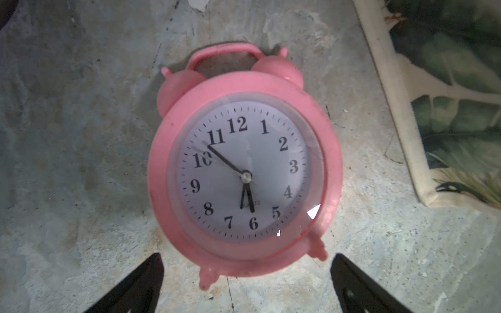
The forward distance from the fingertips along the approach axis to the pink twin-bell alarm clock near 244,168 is 2.8 centimetres.
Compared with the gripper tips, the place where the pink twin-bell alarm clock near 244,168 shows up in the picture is higher.
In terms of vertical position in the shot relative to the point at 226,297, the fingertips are further up.
